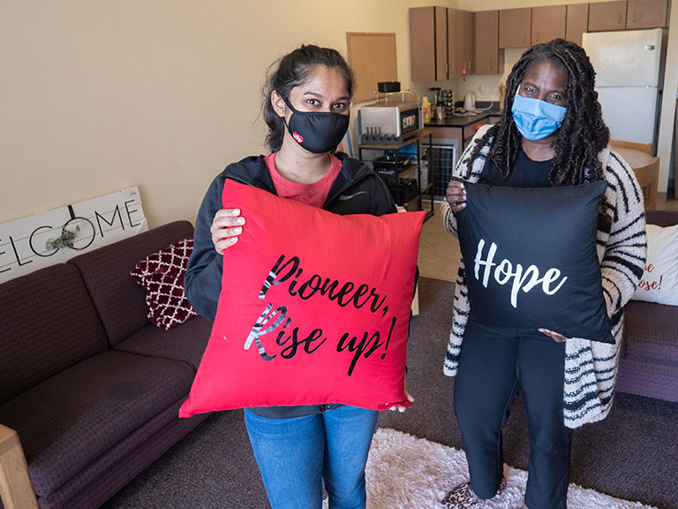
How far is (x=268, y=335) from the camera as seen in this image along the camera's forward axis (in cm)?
113

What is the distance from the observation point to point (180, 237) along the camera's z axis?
2.88 m

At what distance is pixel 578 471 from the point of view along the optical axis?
205 centimetres

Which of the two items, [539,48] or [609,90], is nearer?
[539,48]

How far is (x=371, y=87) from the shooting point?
4694 mm

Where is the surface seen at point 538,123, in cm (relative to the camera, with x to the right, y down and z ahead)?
(49, -32, 139)

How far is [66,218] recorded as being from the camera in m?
2.62

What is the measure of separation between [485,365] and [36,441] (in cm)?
139

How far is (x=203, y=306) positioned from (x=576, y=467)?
1547 millimetres

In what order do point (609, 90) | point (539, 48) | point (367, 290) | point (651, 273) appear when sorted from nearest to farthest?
1. point (367, 290)
2. point (539, 48)
3. point (651, 273)
4. point (609, 90)

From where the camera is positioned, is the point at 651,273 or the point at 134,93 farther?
the point at 134,93

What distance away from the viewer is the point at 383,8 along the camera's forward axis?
4.87m

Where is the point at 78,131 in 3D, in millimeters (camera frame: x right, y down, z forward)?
(-1091, -521, 2625)

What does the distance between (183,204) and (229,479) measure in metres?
1.53

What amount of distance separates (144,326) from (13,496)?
96 centimetres

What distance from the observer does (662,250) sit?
91.1 inches

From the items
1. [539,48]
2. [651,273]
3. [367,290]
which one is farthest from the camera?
[651,273]

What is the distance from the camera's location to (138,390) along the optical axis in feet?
7.06

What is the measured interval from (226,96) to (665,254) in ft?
7.92

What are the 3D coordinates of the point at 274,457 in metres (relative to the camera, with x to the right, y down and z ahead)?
(-0.14, 0.44, 1.29)

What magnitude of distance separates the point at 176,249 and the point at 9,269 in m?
0.61

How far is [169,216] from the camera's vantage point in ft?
10.3

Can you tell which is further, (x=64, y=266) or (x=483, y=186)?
(x=64, y=266)
